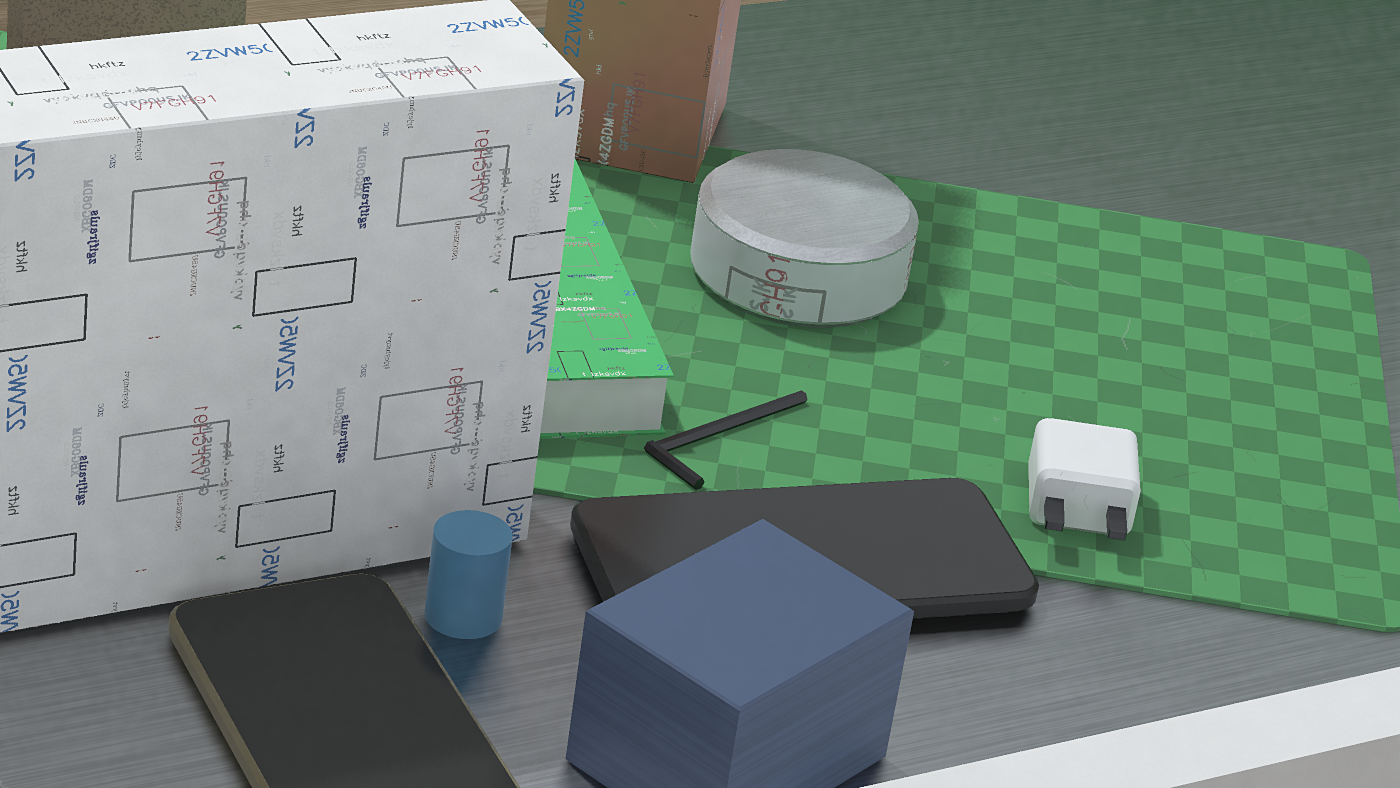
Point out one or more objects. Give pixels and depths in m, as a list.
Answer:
- hex key (711, 430): 1.287 m
- plug (1083, 478): 1.255 m

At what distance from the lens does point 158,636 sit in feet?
3.77

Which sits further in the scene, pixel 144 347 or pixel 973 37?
pixel 973 37

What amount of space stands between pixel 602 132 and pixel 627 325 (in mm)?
167

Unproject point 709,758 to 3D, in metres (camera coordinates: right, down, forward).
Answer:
(0.003, 0.109, 1.075)

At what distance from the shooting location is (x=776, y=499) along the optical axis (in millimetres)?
1245

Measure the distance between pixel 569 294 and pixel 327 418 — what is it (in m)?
0.18

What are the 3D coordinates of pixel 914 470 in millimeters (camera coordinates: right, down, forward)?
(77, 27, 1288)

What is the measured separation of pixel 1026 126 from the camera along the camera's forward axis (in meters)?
1.53

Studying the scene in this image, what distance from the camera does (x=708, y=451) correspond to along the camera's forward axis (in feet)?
4.20

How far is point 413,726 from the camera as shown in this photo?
3.655ft

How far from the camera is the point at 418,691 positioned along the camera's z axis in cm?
112.9

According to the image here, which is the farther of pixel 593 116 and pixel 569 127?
pixel 593 116

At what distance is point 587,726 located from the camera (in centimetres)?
110.9

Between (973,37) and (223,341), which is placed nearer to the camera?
(223,341)

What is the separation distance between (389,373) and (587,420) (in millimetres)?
139

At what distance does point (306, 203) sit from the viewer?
110.3 cm

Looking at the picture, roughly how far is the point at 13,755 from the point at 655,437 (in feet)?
0.95
